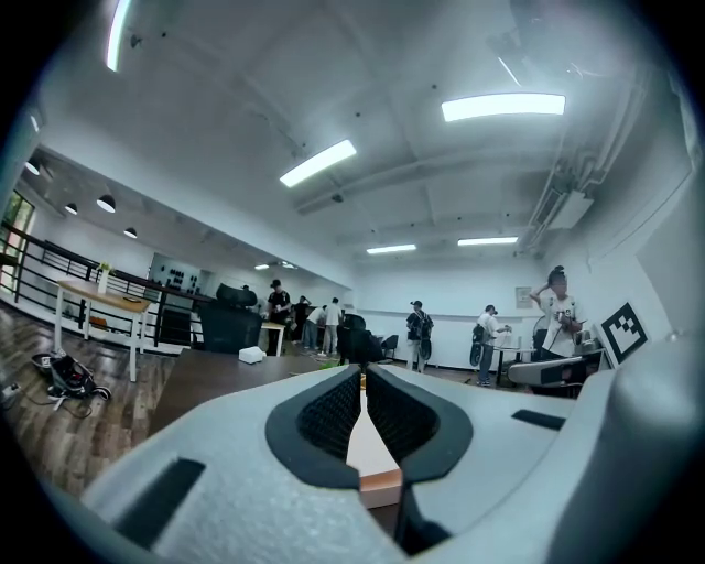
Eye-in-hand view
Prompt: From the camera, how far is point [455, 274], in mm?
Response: about 4215mm

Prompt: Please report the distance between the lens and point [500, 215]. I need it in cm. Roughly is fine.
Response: about 275cm

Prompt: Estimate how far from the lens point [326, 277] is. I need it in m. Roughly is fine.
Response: about 4.59m

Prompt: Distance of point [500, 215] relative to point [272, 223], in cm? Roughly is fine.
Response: about 482cm

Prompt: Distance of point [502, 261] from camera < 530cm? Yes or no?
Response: yes

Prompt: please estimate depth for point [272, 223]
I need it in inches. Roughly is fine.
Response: about 125in

